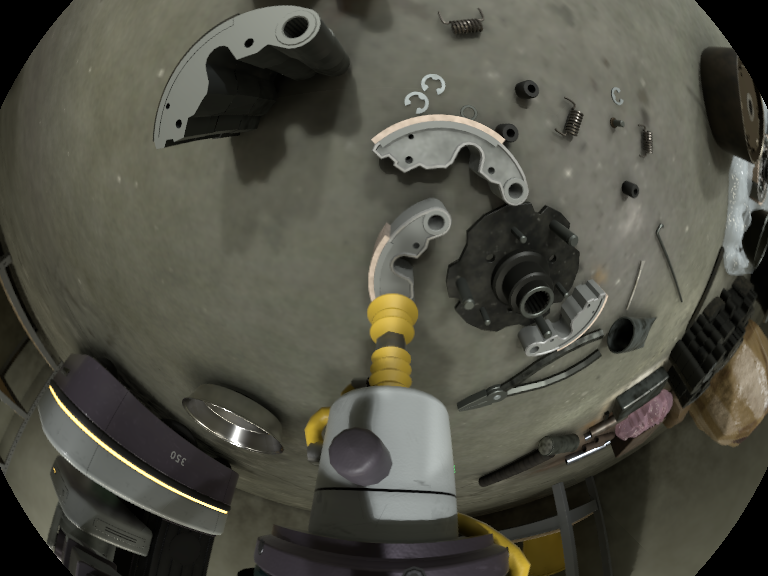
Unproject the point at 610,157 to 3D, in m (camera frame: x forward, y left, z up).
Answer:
(0.102, -0.145, 0.084)

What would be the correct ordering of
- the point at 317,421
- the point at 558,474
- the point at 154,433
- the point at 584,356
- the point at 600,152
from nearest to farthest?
the point at 317,421, the point at 600,152, the point at 584,356, the point at 154,433, the point at 558,474

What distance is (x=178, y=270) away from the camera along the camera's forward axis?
0.167m

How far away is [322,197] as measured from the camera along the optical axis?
5.30 inches

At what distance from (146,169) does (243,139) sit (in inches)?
3.85

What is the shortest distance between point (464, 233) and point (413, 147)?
62 millimetres

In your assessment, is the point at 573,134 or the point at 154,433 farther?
the point at 154,433

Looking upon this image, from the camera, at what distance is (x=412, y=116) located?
0.108 m

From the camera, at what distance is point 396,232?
0.124 meters

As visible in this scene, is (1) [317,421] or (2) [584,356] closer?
(1) [317,421]

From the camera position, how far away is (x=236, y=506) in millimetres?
1052

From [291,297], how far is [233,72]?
146mm

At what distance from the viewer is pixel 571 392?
9.58 inches

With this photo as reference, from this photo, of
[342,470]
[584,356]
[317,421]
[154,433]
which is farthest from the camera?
[154,433]

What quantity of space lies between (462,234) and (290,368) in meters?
0.192

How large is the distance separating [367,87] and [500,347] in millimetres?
207

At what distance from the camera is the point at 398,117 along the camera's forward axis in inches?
4.27

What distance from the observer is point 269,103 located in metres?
0.099

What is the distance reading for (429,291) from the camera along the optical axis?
6.58 inches

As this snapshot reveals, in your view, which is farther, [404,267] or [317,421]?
[404,267]

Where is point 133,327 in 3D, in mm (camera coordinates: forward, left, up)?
(223, 338, -53)

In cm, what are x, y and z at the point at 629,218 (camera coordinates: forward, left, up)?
(12.2, -18.2, 5.2)

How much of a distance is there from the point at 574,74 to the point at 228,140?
20.6 cm
